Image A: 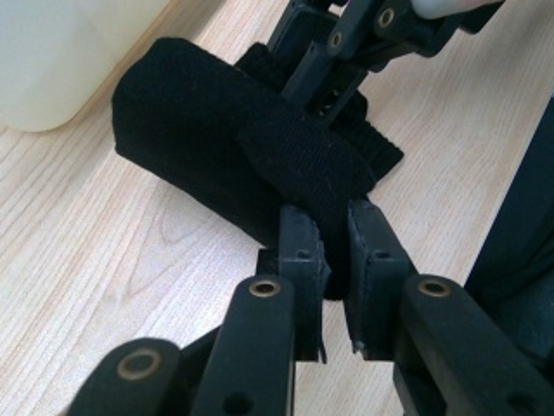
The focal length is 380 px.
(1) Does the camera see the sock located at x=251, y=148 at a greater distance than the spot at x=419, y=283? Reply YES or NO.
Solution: YES
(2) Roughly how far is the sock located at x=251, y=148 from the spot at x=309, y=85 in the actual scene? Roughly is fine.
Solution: approximately 58 mm
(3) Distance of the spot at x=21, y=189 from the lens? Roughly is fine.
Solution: approximately 184 mm
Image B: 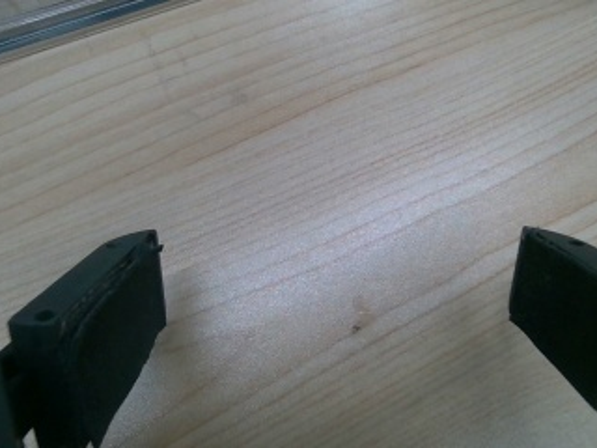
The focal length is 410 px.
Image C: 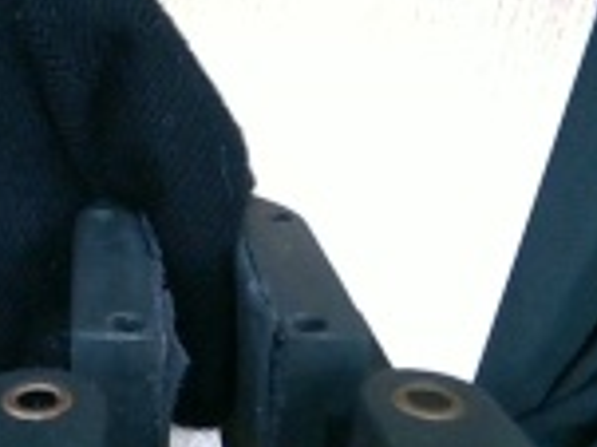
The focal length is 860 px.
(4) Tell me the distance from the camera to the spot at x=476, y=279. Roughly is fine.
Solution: approximately 147 mm
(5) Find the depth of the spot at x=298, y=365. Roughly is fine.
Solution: approximately 76 mm
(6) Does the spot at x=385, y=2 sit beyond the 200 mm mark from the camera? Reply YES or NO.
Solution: NO
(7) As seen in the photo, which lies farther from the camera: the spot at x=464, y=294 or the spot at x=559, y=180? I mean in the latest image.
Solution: the spot at x=559, y=180
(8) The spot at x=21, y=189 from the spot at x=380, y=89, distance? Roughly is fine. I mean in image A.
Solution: approximately 184 mm
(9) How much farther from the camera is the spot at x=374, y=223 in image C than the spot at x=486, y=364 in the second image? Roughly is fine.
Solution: 38 mm
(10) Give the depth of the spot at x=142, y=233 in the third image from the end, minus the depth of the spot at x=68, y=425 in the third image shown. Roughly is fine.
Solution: 112 mm
